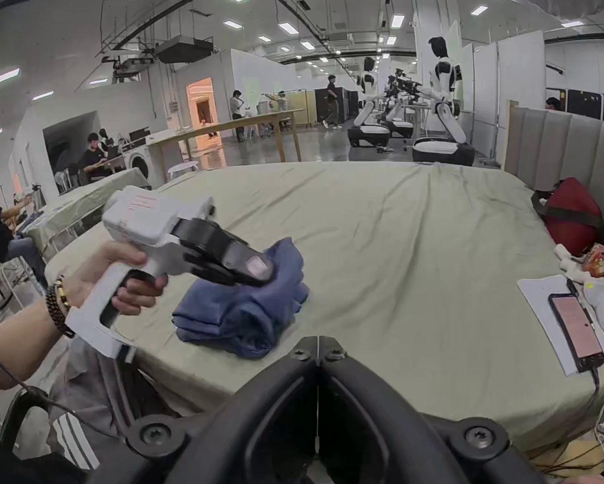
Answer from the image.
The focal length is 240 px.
1. Camera distance of the surface at (276, 307)? Answer in a sentence.
Relative to the camera, the surface at (276, 307) sits at a depth of 0.280 m.
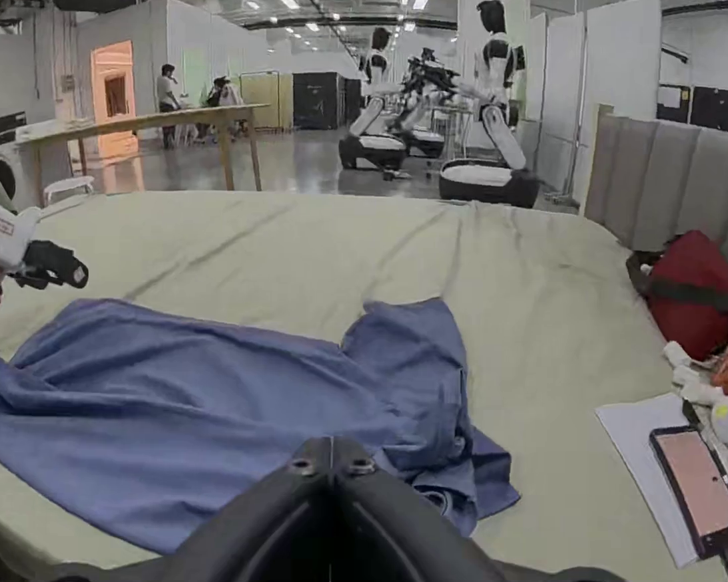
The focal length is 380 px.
2. Camera distance of the surface at (579, 20)? Answer in a sentence.
Relative to the camera, the surface at (579, 20) sits at a depth of 2.425 m.
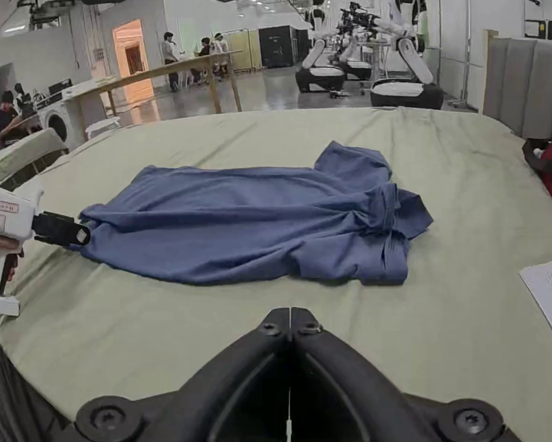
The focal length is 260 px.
3. Camera distance of the surface at (293, 219)? Answer in a sentence.
Relative to the camera, the surface at (293, 219) sits at a depth of 0.397 m.
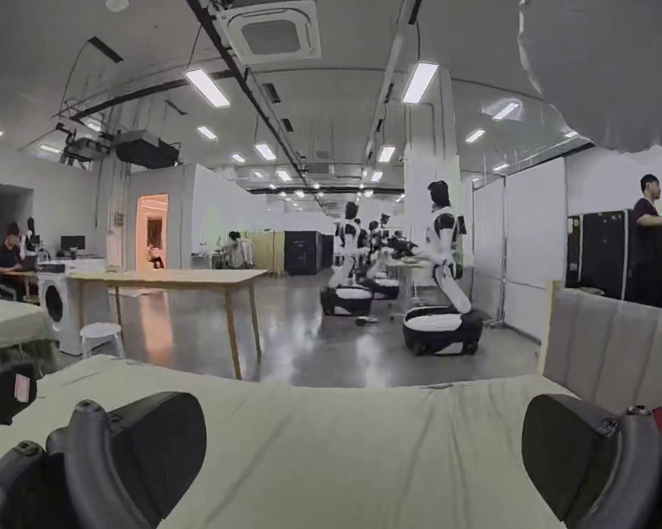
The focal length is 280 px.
4. Camera distance of the surface at (362, 25)? Answer in a sentence.
Relative to the camera, the surface at (362, 25) sits at a depth of 3.934 m.
